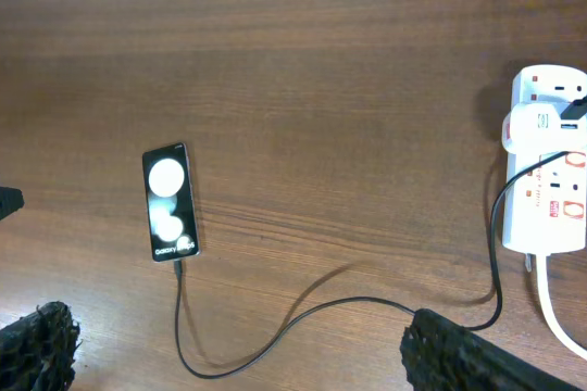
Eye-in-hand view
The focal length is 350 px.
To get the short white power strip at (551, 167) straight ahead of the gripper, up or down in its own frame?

down

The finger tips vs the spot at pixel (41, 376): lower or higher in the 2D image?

higher

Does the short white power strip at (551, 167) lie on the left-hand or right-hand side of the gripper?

right

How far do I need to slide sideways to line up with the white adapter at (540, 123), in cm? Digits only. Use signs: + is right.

+29.5

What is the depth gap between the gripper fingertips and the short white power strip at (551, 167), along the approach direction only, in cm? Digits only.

27.5

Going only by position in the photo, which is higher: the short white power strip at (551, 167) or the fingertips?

the short white power strip at (551, 167)

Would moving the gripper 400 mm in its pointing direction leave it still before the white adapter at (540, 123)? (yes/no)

no

